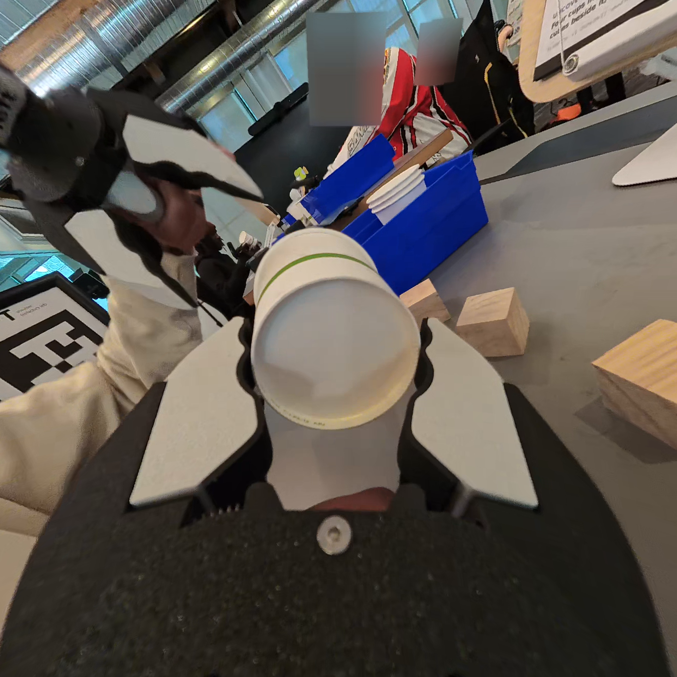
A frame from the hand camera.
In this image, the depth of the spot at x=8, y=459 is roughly 29.5 centimetres.
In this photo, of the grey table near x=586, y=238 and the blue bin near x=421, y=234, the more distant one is the blue bin.
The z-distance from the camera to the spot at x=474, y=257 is 37.9 centimetres.
